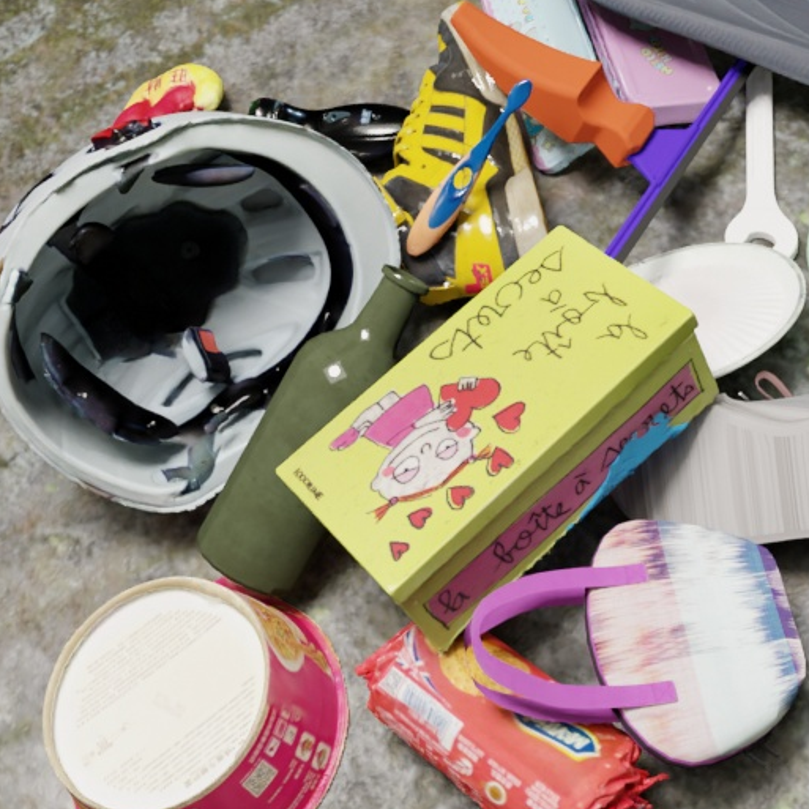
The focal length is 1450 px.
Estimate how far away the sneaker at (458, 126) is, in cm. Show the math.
Edges: (439, 22), (513, 262)
Actual span across the view ≈ 17.5 cm
Span in the image = √((513 − 439)² + (262 − 22)²) = 251 px
Distance = focal length × actual span / span in the image = 1450 × 17.5 / 251 = 101.1 cm
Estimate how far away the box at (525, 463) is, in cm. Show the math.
Edges: (358, 561), (655, 286)
Actual span across the view ≈ 22.5 cm
Span in the image = √((655 − 358)² + (561 − 286)²) = 405 px
Distance = focal length × actual span / span in the image = 1450 × 22.5 / 405 = 80.6 cm
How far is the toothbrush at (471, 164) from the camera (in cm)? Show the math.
Edges: (531, 83), (409, 254)
Actual span across the view ≈ 13.4 cm
Span in the image = √((531 − 409)² + (254 − 83)²) = 210 px
Distance = focal length × actual span / span in the image = 1450 × 13.4 / 210 = 92.5 cm
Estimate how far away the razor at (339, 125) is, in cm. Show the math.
Edges: (250, 104), (393, 152)
Actual span across the view ≈ 11.1 cm
Span in the image = √((393 − 250)² + (152 − 104)²) = 151 px
Distance = focal length × actual span / span in the image = 1450 × 11.1 / 151 = 106.6 cm
